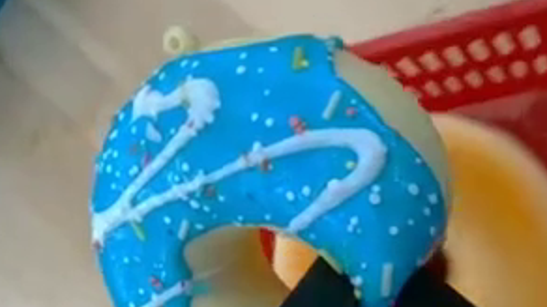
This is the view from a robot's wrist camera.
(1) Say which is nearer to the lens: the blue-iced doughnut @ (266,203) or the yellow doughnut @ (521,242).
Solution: The blue-iced doughnut
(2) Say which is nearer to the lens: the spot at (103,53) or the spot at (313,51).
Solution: The spot at (313,51)
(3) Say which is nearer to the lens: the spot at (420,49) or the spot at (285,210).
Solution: The spot at (285,210)
